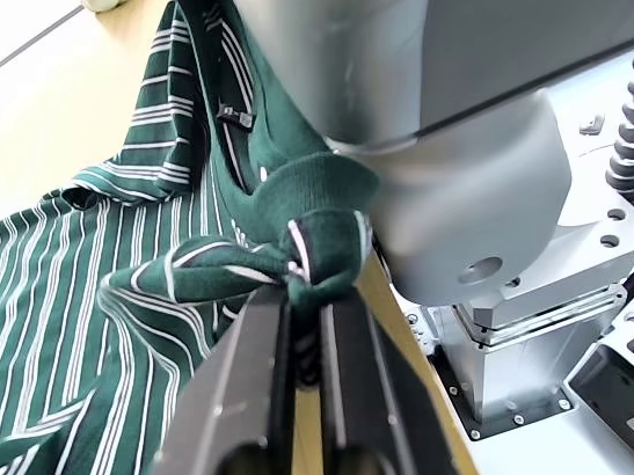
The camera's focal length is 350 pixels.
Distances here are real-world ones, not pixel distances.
The vector from the spot at (514, 138) to the spot at (192, 286) has a length of 124 millimetres.
The spot at (434, 299) lies at roughly 189 millimetres from the camera.
Looking through the camera, the spot at (514, 138) is about 134 millimetres away.
Comparing how far the spot at (430, 43) and the spot at (31, 125) are from the camera, the farther is the spot at (31, 125).
